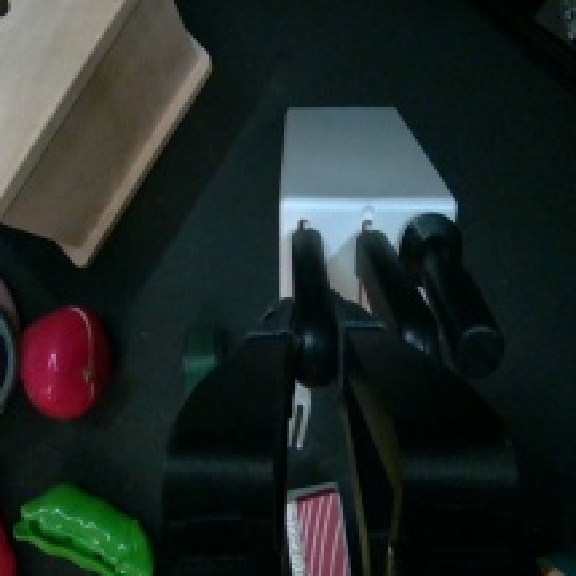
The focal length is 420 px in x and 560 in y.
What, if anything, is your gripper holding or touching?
The black gripper appears to be closing around one of the black handles hanging on the front of the white block.
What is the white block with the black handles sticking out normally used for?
Storing kitchen knives or utensils
Report the depth value at the white knife block at (x=363, y=162). Reply in plain English.
22.0cm.
Camera-to-point (x=526, y=354) range? Reply in plain English.
About 30.9cm from the camera.
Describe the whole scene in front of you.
A white block with several black-handled items on its front stands on a dark surface, with a black gripper reaching toward it. A light wooden box-like object is at the upper left, and a shiny red toy-like item and a bright green one lie on the left side. Something with red and white stripes shows between the gripper's fingers at the bottom.
